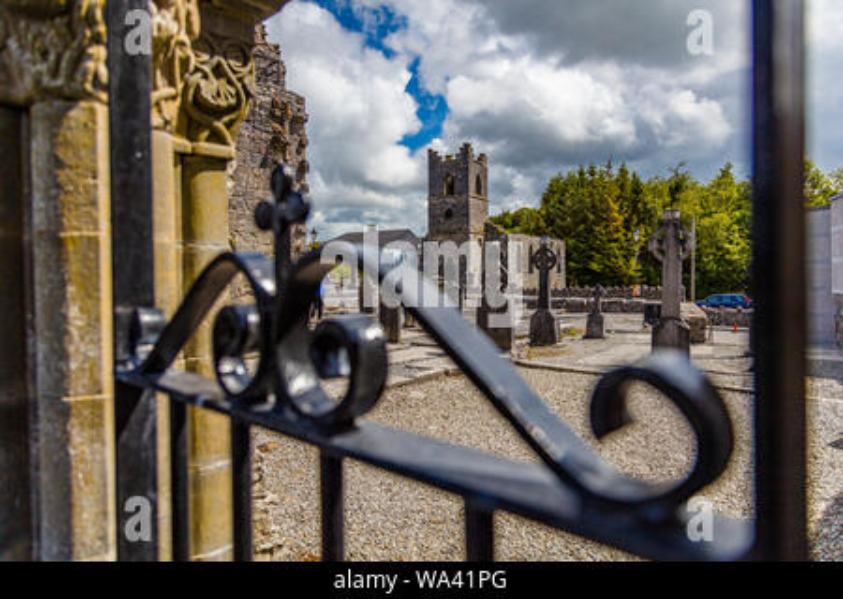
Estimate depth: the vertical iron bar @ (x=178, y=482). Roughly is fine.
49 inches

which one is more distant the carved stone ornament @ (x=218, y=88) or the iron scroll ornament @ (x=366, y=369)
the carved stone ornament

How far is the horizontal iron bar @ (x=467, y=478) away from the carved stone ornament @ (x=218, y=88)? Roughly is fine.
46 inches

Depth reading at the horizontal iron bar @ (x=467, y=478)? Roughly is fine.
33 inches

